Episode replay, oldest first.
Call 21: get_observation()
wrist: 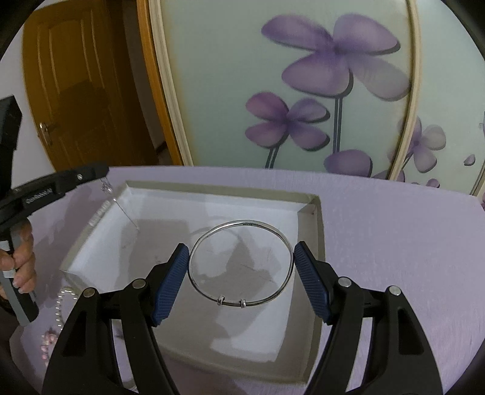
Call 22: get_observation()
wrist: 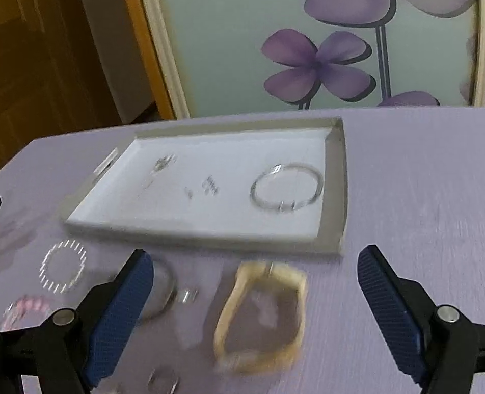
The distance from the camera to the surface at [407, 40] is twenty-three inches.
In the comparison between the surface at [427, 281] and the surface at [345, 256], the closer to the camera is the surface at [427, 281].
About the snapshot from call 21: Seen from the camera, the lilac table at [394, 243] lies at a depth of six inches.
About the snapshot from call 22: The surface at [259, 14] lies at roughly twenty-five inches from the camera.
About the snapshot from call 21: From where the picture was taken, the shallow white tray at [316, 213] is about eight inches away.
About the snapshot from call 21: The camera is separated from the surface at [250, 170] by eleven inches.
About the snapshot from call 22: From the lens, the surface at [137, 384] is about seven inches away.
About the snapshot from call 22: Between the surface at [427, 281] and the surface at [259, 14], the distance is twenty-six inches.
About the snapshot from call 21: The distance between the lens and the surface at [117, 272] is six inches.
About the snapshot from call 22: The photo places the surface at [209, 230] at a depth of eleven inches.
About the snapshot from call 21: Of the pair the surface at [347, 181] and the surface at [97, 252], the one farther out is the surface at [347, 181].
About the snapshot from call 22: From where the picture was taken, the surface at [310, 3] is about twenty-three inches away.
